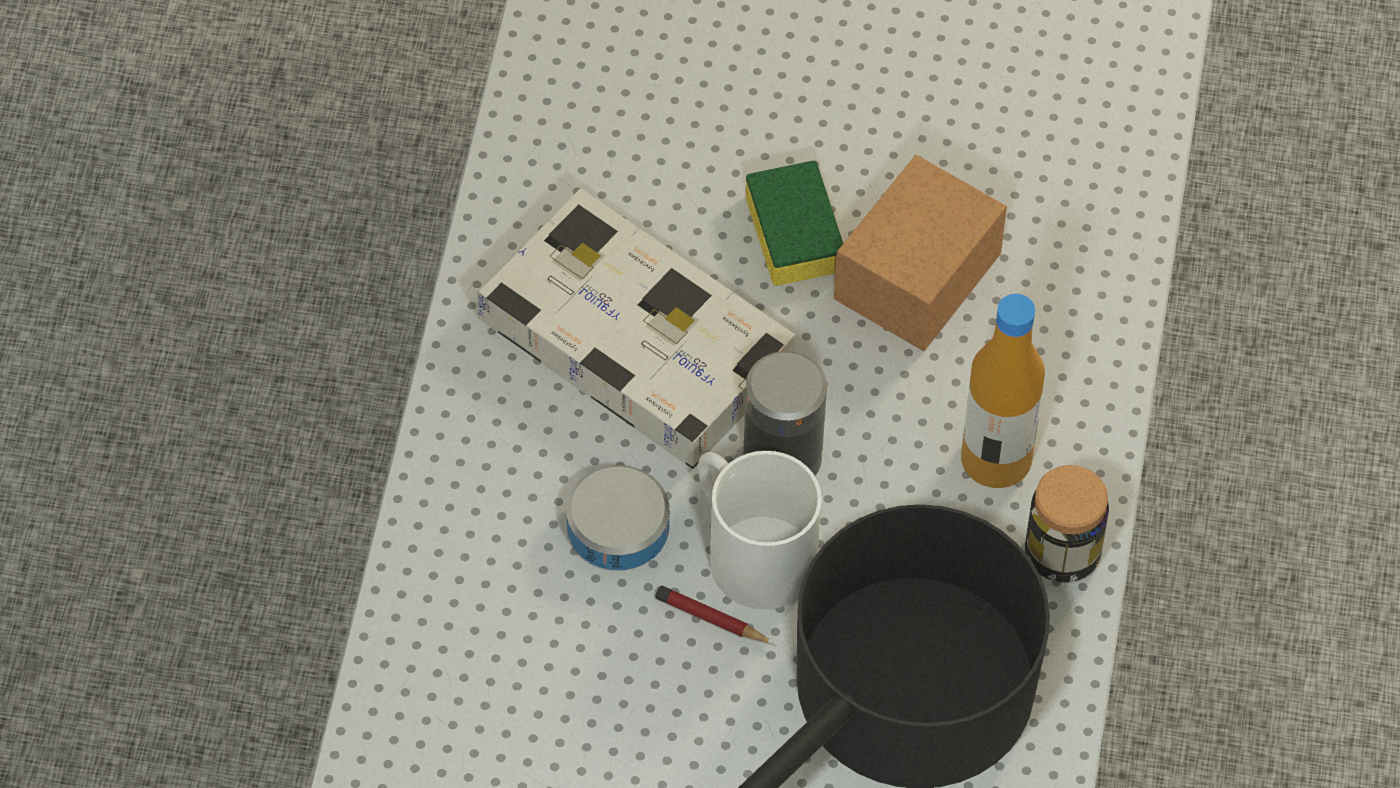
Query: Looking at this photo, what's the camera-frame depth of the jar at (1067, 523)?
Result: 3.70 metres
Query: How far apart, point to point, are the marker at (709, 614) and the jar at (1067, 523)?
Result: 0.30 metres
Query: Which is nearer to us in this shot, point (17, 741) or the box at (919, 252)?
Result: the box at (919, 252)
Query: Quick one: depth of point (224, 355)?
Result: 4.74 metres
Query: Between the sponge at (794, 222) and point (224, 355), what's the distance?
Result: 1.01 metres
